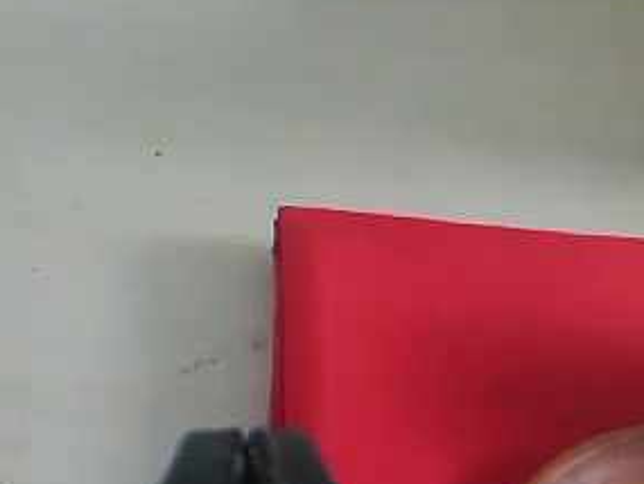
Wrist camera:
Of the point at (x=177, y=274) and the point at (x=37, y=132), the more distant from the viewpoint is the point at (x=37, y=132).
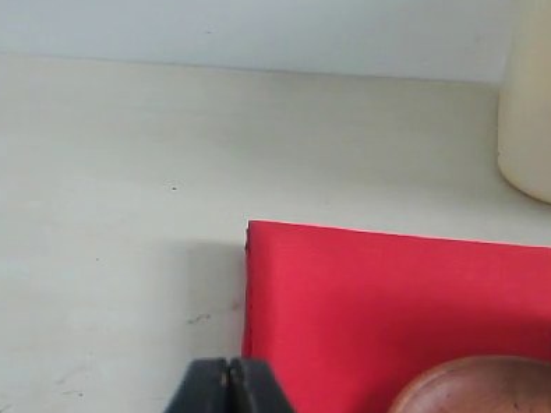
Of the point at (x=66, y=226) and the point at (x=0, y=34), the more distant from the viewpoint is the point at (x=0, y=34).
